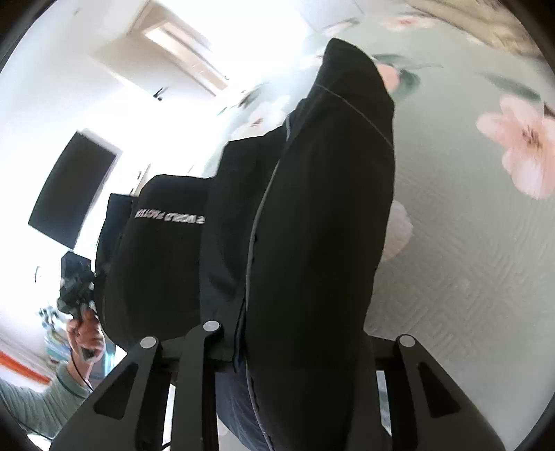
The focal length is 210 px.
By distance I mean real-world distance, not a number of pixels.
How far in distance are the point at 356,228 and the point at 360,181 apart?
0.081ft

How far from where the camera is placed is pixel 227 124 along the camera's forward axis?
2.037 feet

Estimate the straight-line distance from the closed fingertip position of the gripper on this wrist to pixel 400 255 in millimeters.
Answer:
127

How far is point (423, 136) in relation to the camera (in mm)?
190

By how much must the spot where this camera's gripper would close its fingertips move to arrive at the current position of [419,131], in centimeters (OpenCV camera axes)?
(17.5, -15.5, 6.6)

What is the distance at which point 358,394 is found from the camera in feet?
0.150

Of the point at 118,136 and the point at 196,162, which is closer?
the point at 196,162

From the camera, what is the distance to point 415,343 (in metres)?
0.064

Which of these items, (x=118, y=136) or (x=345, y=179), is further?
(x=118, y=136)

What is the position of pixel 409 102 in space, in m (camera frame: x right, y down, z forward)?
(0.192, -0.182, 0.220)

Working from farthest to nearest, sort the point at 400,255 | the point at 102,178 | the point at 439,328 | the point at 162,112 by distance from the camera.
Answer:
the point at 162,112 > the point at 102,178 > the point at 400,255 > the point at 439,328

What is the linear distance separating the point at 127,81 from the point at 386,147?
2.413 metres

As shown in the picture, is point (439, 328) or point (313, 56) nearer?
point (439, 328)

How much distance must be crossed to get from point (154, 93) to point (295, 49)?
1.742 meters

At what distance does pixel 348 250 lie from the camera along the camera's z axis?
3.53 inches

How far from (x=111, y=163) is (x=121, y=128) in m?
0.405

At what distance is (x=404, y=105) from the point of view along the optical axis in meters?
0.223

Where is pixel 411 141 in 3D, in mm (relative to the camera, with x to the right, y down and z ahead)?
(161, -104, 199)

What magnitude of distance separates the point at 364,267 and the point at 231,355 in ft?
0.221

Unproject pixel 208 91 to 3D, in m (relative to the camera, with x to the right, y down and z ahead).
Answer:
(-0.862, -1.756, 2.199)

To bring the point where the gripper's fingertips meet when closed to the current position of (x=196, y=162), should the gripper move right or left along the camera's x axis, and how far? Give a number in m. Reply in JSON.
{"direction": "left", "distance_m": 0.259}

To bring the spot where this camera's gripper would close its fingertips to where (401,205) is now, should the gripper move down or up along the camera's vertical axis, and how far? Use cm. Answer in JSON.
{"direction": "up", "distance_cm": 6.0}

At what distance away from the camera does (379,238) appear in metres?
0.095

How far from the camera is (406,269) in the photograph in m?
0.167

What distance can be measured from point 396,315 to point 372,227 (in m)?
0.117

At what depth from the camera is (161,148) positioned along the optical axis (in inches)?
72.83

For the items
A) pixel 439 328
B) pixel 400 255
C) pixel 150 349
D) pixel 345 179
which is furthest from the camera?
pixel 400 255
